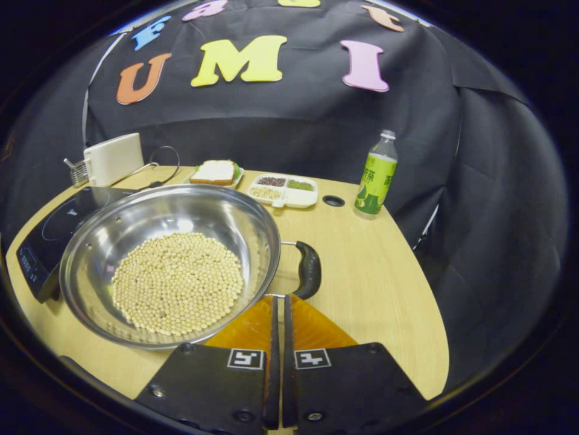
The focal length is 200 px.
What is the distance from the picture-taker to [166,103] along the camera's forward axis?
538 millimetres

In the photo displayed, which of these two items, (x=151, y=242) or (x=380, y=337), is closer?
(x=380, y=337)

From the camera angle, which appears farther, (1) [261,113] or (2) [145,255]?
(1) [261,113]

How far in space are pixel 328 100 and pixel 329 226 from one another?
525 mm

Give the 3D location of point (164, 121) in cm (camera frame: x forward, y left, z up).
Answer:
(58.0, 50.4, 45.9)

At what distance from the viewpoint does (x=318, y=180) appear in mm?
569

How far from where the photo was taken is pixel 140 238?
23.8 cm

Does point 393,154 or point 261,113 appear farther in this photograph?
point 261,113

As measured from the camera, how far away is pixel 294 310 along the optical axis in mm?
115

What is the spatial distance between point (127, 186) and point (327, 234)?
58.3 centimetres

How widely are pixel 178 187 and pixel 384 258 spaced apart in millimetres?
373

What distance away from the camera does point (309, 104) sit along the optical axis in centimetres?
56.8

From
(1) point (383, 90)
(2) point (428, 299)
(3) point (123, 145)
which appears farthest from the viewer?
(1) point (383, 90)

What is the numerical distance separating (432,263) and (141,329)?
3.143 ft

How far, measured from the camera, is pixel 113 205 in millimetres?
214

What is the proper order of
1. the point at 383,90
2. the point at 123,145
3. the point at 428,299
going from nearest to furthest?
the point at 428,299 < the point at 123,145 < the point at 383,90

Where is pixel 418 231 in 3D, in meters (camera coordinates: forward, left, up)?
(0.808, -0.647, -0.071)

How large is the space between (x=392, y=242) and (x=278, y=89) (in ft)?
2.125

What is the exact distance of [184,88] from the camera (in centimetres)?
51.8

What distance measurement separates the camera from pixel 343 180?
72.1 centimetres

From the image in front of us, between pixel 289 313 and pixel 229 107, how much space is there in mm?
738

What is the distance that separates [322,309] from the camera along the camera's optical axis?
0.206 m

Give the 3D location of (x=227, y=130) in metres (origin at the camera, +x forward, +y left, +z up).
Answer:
(0.627, 0.224, 0.368)
